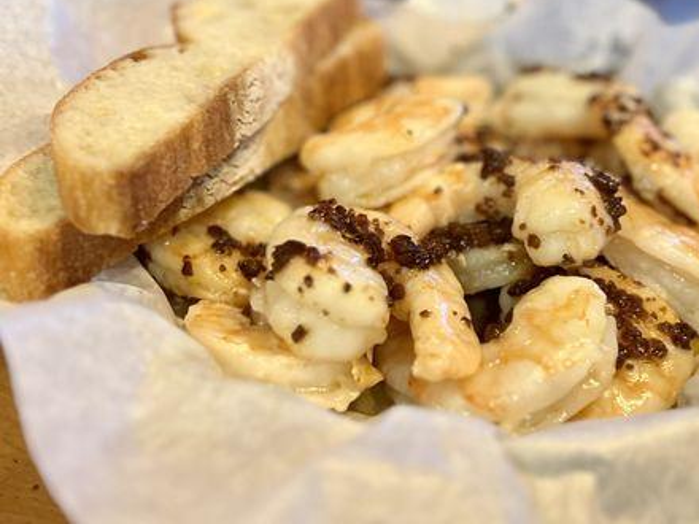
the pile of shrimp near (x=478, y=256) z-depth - 33.8 centimeters
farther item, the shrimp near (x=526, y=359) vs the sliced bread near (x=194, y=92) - the sliced bread
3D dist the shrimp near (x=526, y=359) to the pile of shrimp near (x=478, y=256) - 4.4 centimeters
